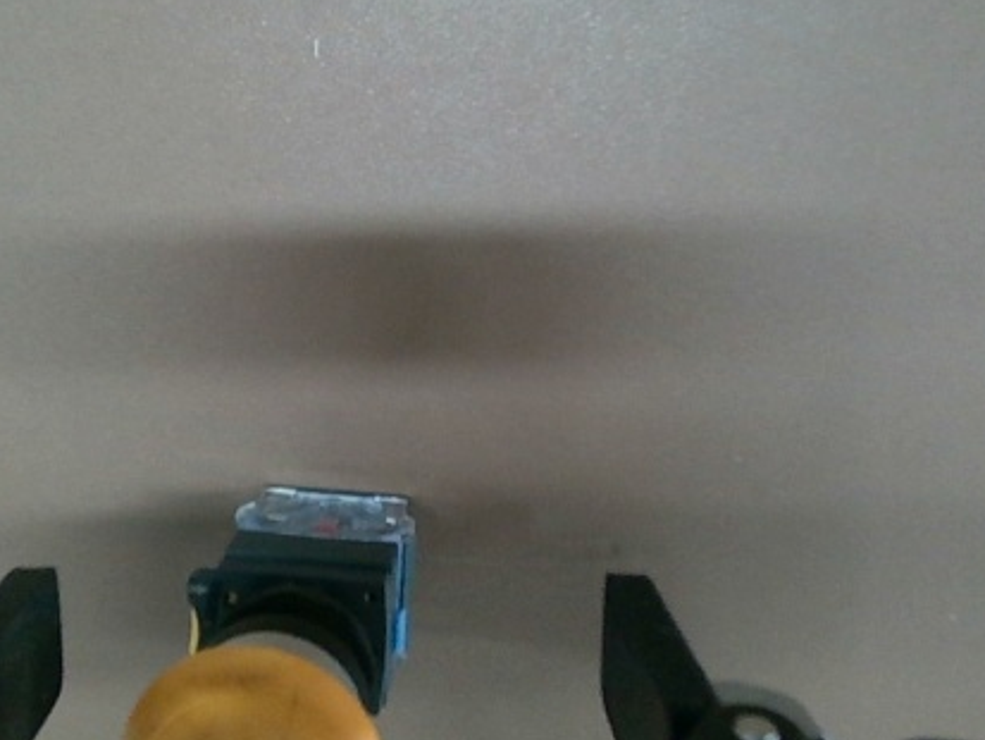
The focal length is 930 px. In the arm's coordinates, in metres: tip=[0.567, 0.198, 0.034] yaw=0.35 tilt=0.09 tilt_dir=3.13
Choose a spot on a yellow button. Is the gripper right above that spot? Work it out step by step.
Yellow button: pixel (280, 676)
Spot straight below the gripper: (341, 597)
Gap right in the image ≈ -0.003 m
Gap up in the image ≈ 0.003 m
Image right, in the arm's axes = (cos(yaw), sin(yaw)) = (cos(0.35), sin(0.35)) = (0.939, 0.343)
Image up, in the arm's axes = (-sin(yaw), cos(yaw)) = (-0.343, 0.939)
Move = gap right · image right + gap up · image up = -0.003 · (0.939, 0.343) + 0.003 · (-0.343, 0.939) = (-0.004, 0.002) m
New position = tip + move = (0.567, 0.198) + (-0.004, 0.002) = (0.563, 0.200) m
Length of the move = √((-0.004)² + 0.002²) = 0.004 m
Lined up (within 0.02 m)? 0.004 < 0.02, so yes
